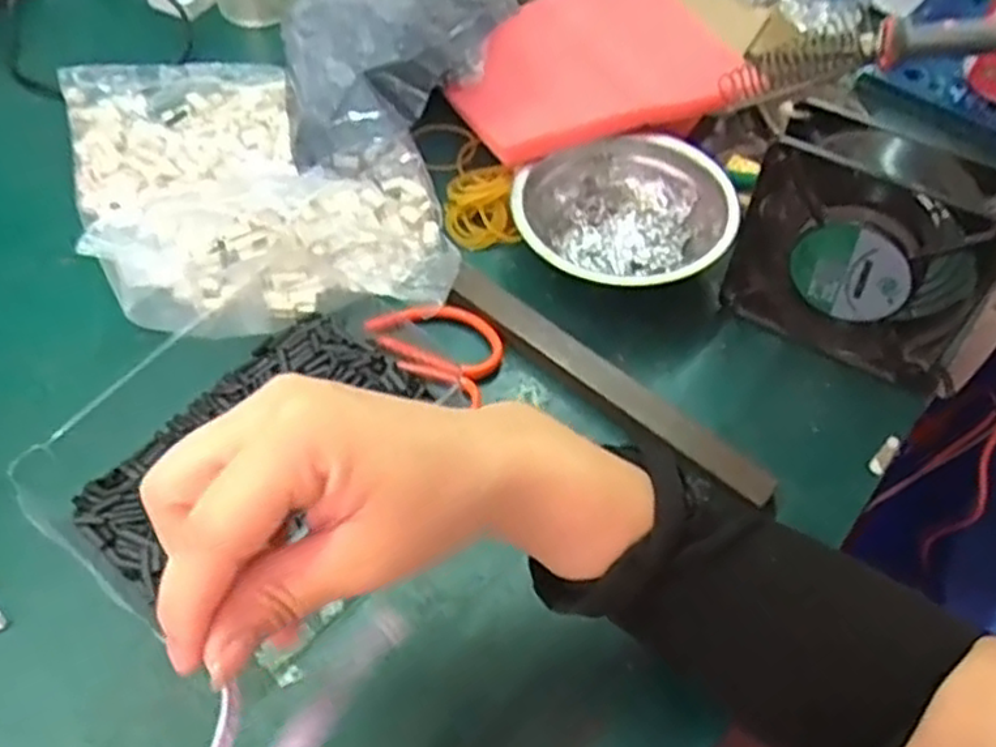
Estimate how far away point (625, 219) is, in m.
0.484
